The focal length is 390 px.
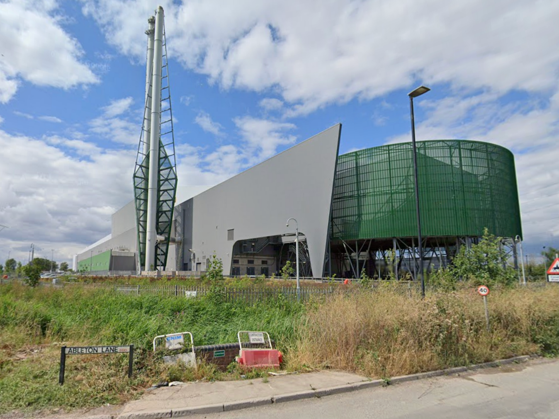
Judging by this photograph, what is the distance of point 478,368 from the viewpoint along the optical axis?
907cm

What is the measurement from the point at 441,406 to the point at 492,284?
10025mm

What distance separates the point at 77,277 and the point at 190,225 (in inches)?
1153

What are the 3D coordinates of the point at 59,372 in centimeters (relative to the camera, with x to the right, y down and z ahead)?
(-404, 300, 734)

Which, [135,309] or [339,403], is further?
[135,309]

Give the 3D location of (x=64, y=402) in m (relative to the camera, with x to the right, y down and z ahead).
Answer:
(-3.40, 3.06, 6.34)

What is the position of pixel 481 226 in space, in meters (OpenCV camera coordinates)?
(23.57, 1.94, 45.23)

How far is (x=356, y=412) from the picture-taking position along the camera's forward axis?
242 inches

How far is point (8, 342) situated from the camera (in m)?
9.87

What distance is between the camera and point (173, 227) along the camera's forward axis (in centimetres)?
7560

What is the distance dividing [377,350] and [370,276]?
53698mm

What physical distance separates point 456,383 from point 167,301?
30.6ft

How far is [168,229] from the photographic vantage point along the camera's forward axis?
2563 inches

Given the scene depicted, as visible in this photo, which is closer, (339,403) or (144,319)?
(339,403)

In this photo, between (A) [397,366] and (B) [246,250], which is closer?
(A) [397,366]

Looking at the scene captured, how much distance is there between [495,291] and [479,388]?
265 inches

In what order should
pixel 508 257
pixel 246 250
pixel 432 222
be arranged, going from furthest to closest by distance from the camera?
pixel 246 250 > pixel 432 222 > pixel 508 257

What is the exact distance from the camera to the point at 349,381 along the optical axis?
7.63 m

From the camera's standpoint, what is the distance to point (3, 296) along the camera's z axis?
59.2 ft

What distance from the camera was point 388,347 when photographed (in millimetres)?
8700

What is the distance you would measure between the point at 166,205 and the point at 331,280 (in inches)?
1642

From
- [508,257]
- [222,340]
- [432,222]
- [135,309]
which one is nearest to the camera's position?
[222,340]

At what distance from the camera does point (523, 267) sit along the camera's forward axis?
25063 millimetres
